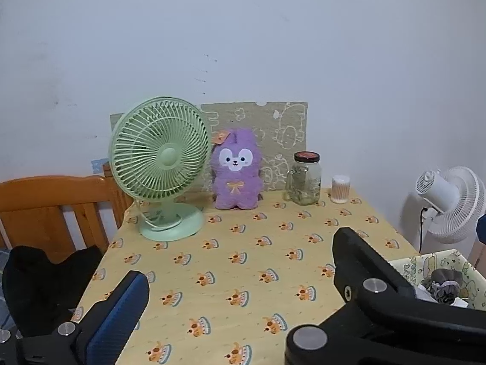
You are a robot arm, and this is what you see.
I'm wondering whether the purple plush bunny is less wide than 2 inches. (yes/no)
no
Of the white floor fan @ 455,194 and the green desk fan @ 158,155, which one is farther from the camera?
the white floor fan
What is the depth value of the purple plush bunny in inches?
roughly 27.3 inches
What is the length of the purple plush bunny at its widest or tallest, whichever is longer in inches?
roughly 8.6 inches
